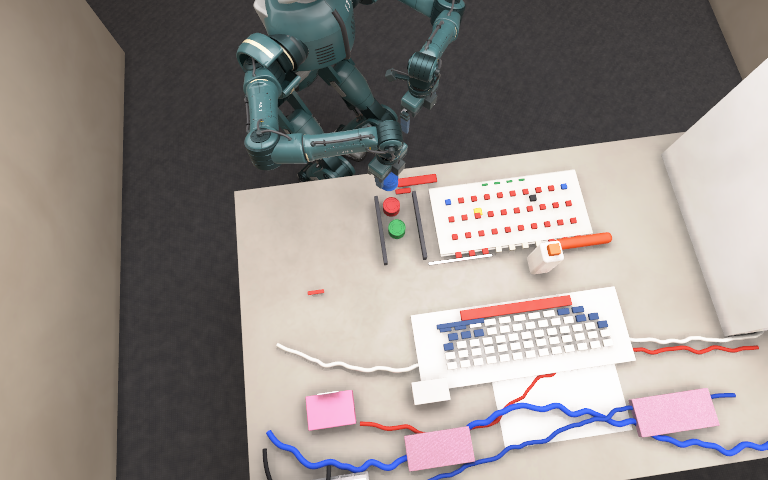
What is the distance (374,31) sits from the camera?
2719mm

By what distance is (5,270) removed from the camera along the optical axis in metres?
1.582

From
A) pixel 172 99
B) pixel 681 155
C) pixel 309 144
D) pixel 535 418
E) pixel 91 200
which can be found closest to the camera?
pixel 309 144

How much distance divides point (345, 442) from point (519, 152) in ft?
5.508

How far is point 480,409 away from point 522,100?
1.732m

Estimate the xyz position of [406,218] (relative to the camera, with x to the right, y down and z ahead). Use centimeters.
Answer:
(7.1, -6.8, 158.5)

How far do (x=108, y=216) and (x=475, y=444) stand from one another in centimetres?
187.2

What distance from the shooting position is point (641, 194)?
63.23 inches

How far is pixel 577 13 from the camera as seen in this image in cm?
274.8

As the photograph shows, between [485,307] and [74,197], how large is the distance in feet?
5.525

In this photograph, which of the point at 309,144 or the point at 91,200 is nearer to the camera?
the point at 309,144

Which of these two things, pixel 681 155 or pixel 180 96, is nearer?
pixel 681 155

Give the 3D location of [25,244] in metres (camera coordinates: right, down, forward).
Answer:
(-1.211, 0.015, 1.692)

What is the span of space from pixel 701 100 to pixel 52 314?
308.2cm

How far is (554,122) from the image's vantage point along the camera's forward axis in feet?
8.333

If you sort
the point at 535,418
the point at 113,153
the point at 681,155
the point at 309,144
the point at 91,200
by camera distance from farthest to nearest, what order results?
the point at 113,153 → the point at 91,200 → the point at 681,155 → the point at 535,418 → the point at 309,144

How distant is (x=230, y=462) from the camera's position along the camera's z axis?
2.060m

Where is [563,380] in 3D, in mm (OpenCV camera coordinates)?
(511, 400, 1427)

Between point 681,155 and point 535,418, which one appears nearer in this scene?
point 535,418

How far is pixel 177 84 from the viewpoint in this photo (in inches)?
103.25

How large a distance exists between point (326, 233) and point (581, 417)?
35.87 inches

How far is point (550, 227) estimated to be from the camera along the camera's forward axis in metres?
1.556

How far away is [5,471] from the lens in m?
1.471
